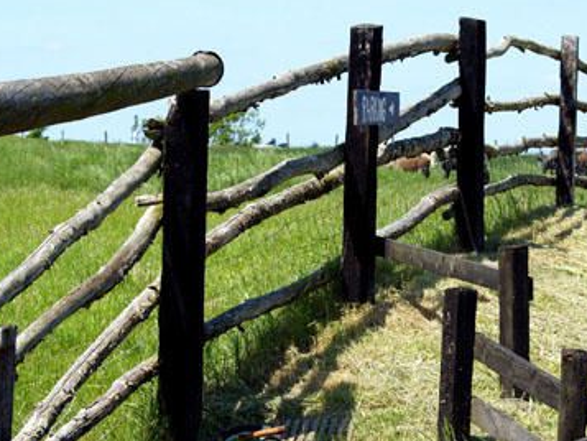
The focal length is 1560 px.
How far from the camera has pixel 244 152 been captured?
889 inches

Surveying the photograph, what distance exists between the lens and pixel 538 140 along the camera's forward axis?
14810 millimetres

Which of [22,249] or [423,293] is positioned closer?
[423,293]

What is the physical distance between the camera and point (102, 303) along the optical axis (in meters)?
11.0

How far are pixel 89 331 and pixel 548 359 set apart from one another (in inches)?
119

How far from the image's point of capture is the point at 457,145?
467 inches

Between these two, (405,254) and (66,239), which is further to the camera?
(405,254)

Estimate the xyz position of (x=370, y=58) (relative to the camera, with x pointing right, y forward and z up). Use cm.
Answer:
(49, 993, 103)

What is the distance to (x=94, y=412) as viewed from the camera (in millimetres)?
7873

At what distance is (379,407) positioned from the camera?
8591 millimetres

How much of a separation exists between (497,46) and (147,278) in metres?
3.55

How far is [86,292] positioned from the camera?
24.8 feet

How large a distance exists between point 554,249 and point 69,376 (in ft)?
19.9

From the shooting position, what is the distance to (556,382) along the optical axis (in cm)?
701

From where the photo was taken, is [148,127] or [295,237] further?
[295,237]

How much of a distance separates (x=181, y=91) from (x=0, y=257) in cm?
616

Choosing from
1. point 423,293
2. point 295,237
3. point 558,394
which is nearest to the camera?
point 558,394

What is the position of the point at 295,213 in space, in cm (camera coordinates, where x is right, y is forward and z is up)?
(2, 1511, 7)

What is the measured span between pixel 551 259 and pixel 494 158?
83.9 inches

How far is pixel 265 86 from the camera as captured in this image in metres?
9.12

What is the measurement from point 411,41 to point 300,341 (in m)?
2.45

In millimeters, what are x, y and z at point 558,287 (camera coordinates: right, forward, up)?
(1965, 11484, -493)

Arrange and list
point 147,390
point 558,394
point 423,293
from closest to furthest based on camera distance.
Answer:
point 558,394
point 147,390
point 423,293
